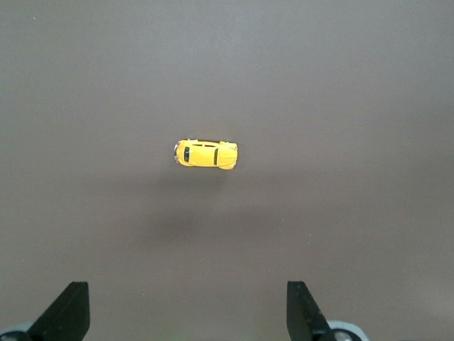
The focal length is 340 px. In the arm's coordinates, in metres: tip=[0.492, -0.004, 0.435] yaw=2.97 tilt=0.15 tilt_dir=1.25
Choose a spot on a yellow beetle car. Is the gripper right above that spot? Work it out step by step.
Yellow beetle car: at (193, 153)
Going straight down, the gripper lands at: (209, 136)
Gap right in the image ≈ -0.028 m
Gap up in the image ≈ -0.022 m
Image right, in the arm's axes = (cos(yaw), sin(yaw)) = (cos(2.97), sin(2.97)) = (-0.985, 0.171)
Image up, in the arm's axes = (-sin(yaw), cos(yaw)) = (-0.171, -0.985)
Move = gap right × image right + gap up × image up = -0.028 × (-0.985, 0.171) + (-0.022) × (-0.171, -0.985) = (0.031, 0.017) m
Target = tip + move = (0.492, -0.004) + (0.031, 0.017) = (0.523, 0.013) m
Length of the move = √(0.031² + 0.017²) = 0.035 m
Lined up (within 0.02 m)? 0.035 ≥ 0.02, so no
